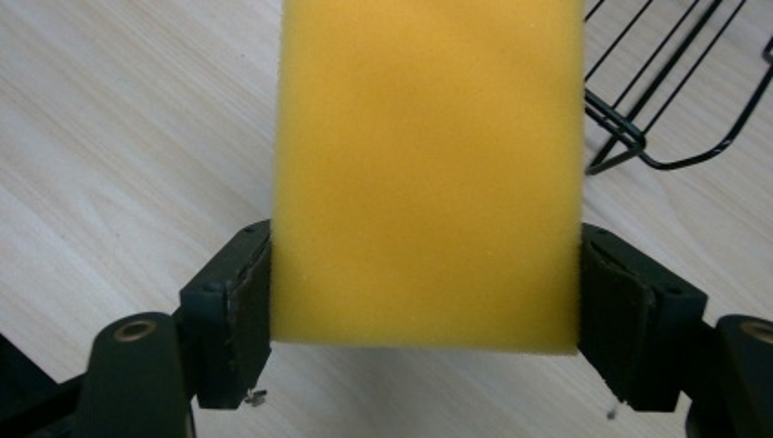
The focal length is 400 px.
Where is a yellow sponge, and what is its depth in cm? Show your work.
Pixel: (425, 232)
Edges: (275, 169), (580, 176)
Apparent size = √((580 − 275)² + (176 − 169)²) = 305 px
True size ≈ 6.4 cm
Depth = focal length × true size / apparent size = 400 × 6.4 / 305 = 8.4 cm
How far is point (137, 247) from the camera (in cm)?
18.1
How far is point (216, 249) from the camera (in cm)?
18.4
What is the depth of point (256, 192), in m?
0.191
